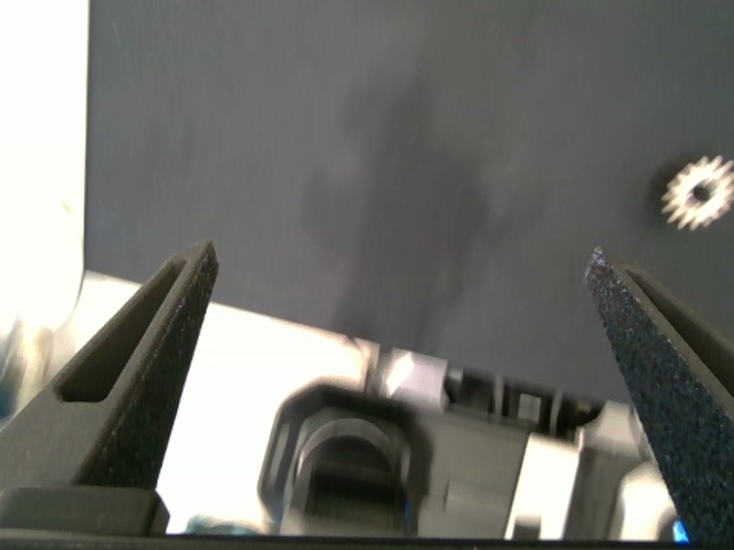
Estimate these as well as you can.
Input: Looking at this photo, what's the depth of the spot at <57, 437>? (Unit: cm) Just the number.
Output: 7.0
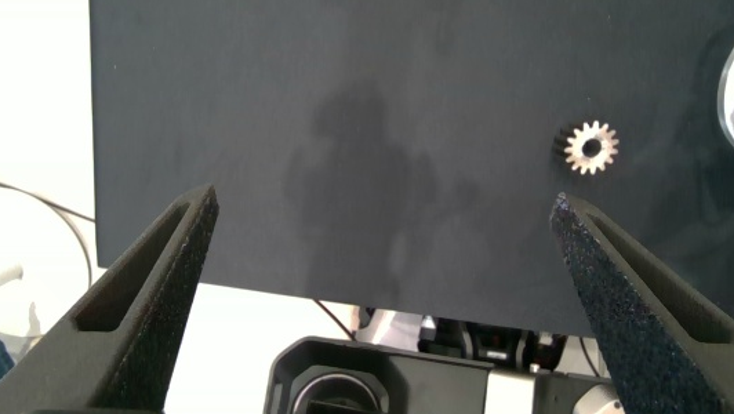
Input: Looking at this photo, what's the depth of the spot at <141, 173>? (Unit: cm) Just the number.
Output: 38.8
